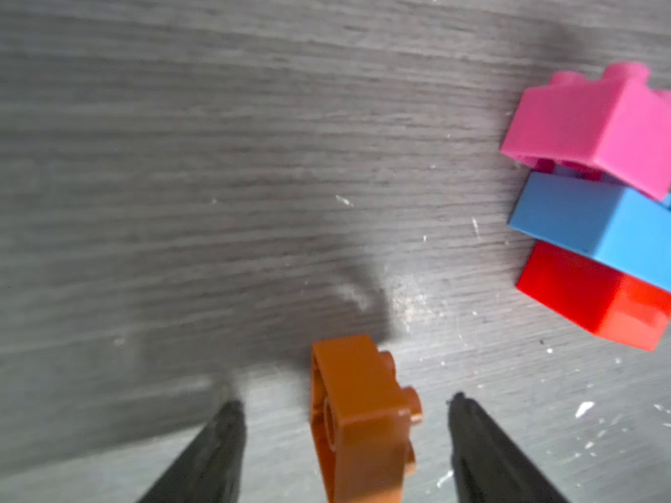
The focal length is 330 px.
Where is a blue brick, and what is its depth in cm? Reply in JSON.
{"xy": [596, 218], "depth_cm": 8.7}
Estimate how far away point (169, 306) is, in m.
0.085
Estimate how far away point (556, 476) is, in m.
0.166
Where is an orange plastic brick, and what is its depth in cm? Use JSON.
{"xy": [362, 411], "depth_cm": 7.5}
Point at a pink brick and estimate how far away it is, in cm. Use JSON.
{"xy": [609, 126], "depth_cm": 7.7}
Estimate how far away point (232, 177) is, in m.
0.081
